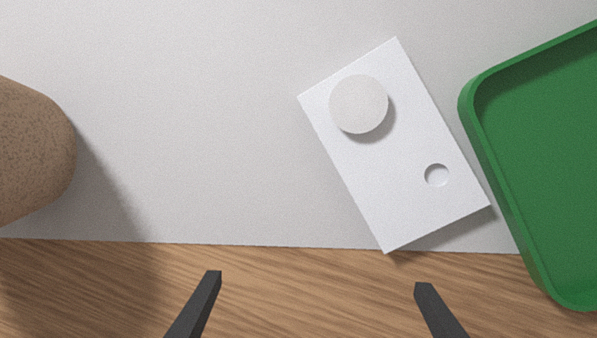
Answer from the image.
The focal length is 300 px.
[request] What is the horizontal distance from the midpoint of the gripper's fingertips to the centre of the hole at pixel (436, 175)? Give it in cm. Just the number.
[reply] 8.0
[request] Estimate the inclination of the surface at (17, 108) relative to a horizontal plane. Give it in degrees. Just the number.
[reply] 78
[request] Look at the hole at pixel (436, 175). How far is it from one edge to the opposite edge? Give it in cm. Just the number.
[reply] 1.4
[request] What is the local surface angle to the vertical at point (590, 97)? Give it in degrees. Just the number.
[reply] 90
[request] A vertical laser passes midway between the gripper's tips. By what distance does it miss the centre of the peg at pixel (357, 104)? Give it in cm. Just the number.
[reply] 9.0
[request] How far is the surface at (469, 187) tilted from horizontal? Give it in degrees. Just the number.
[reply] 0
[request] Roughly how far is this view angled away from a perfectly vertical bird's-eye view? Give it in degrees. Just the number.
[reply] 10
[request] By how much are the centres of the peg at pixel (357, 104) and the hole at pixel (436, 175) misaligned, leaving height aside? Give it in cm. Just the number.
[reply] 6.4
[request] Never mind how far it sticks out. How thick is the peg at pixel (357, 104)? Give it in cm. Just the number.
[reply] 3.5
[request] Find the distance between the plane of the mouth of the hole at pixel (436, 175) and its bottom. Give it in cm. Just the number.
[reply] 0.4
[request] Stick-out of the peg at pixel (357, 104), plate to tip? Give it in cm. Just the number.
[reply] 0.8
